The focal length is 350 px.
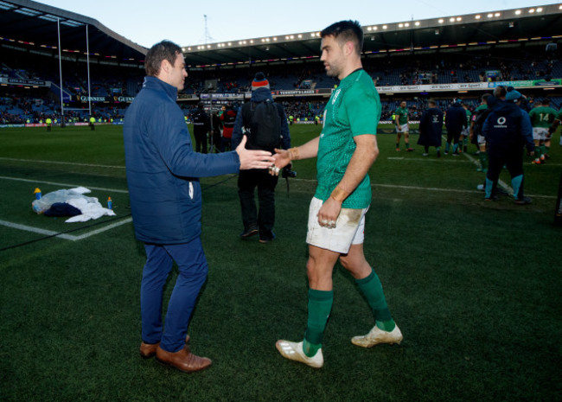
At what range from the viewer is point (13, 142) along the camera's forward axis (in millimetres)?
19703

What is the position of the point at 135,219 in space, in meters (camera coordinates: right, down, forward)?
(-0.97, 0.12, 2.34)

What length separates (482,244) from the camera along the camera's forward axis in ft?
15.8

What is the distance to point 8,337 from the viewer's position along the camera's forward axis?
280 centimetres

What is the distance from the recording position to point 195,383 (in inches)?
91.8

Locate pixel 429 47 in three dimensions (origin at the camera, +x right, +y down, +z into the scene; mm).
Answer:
(20825, -21614, 49188)

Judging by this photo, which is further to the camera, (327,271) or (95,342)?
(95,342)

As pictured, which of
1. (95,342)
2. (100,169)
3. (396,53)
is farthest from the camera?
(396,53)

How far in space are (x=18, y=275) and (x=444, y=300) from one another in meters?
4.49

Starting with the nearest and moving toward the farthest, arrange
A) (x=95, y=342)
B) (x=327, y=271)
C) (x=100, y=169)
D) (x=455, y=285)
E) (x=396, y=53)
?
1. (x=327, y=271)
2. (x=95, y=342)
3. (x=455, y=285)
4. (x=100, y=169)
5. (x=396, y=53)

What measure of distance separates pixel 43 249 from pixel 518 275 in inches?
227

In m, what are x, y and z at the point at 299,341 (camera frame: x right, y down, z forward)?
(0.15, 1.12, 2.79)

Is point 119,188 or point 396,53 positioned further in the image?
point 396,53

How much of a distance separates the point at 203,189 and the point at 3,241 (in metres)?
4.13

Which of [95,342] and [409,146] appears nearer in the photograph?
[95,342]

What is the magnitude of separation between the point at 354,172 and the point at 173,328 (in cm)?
155

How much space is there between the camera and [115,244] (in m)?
4.80

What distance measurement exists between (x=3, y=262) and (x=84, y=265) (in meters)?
1.00

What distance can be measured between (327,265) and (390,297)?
150 centimetres

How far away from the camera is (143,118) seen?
2.06 metres

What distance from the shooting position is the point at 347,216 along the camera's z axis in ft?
7.14

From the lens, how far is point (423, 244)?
4.81m

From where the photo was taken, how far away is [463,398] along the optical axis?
218 centimetres
